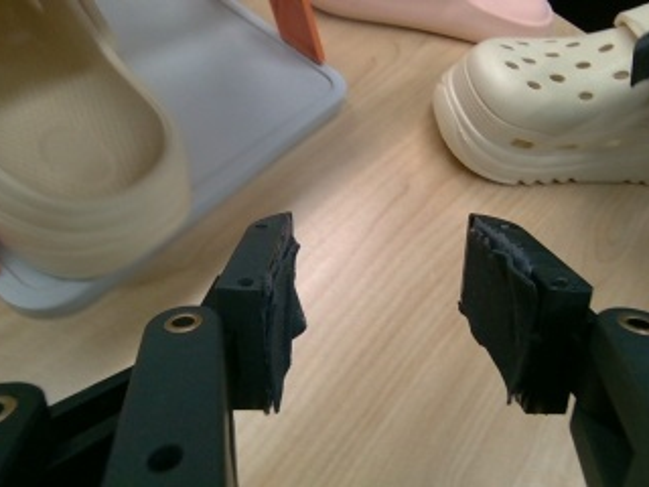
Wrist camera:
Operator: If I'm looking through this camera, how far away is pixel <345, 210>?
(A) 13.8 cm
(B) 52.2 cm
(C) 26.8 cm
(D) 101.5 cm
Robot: C
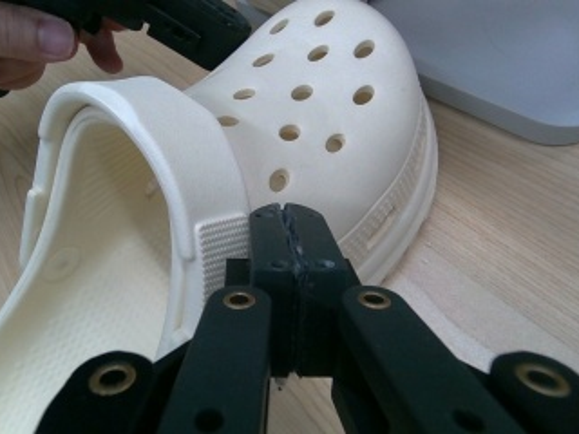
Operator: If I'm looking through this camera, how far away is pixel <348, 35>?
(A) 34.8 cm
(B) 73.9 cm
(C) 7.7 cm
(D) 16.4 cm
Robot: D
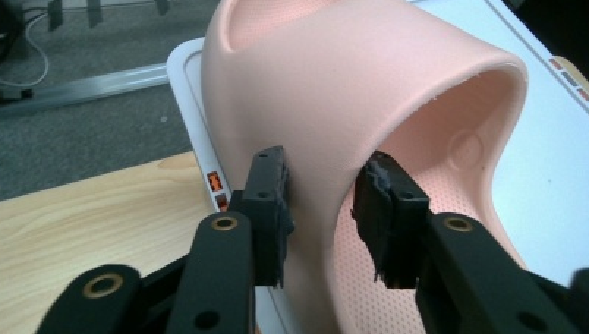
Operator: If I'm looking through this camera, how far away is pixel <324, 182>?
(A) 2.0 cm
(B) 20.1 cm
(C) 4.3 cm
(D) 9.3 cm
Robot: D
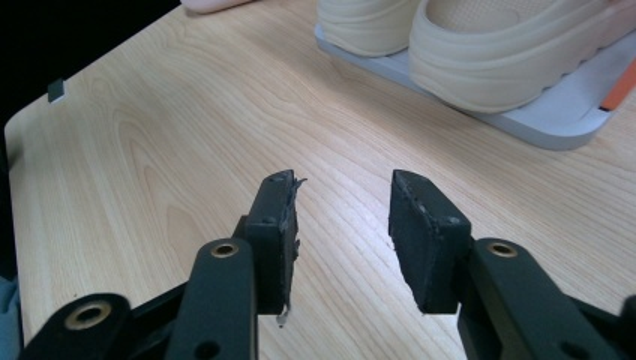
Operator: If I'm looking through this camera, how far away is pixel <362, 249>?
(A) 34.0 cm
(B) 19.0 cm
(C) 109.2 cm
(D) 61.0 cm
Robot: B
